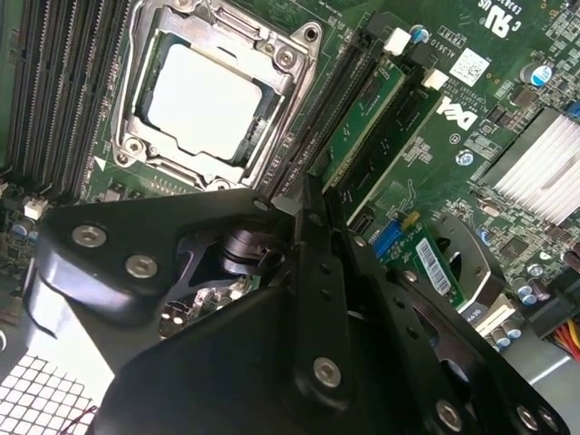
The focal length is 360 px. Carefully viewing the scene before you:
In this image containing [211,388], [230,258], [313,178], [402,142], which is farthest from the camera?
[313,178]

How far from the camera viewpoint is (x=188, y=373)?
0.200ft

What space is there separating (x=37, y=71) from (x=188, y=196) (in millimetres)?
116

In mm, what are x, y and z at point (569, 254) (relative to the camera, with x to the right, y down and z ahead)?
(157, 22, 198)

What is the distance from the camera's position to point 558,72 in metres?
0.153

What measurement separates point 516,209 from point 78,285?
0.201 m

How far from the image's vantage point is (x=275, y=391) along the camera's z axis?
64 millimetres

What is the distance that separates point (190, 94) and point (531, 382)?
25.2 cm

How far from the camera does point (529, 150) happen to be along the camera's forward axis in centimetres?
15.8

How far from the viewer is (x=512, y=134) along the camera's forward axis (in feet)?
0.550

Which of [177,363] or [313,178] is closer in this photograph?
[177,363]

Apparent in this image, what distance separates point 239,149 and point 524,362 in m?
0.218

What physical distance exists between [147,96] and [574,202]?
0.206 m

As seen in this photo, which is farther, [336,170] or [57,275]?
[336,170]

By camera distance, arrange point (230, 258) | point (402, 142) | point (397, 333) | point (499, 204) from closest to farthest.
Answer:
point (397, 333) < point (230, 258) < point (402, 142) < point (499, 204)

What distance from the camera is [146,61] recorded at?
0.152 metres

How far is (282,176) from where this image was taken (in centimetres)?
18.1

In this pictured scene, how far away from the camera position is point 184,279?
0.098 metres

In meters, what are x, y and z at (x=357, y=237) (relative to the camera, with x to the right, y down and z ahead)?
(0.026, 0.009, 0.135)

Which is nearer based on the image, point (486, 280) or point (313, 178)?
point (486, 280)

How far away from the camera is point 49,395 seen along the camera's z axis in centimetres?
18.8

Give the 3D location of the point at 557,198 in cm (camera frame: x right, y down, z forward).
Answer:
(12.9, -0.8, 17.1)

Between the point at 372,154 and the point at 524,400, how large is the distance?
0.107m
